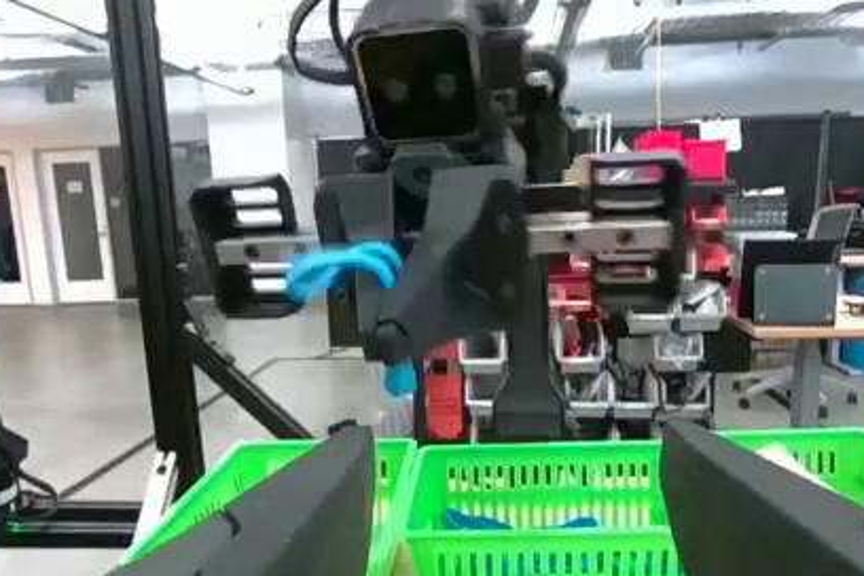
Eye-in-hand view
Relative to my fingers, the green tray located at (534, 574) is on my right.
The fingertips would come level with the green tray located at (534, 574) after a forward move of 15.0 centimetres.
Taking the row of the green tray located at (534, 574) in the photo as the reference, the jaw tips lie above it.
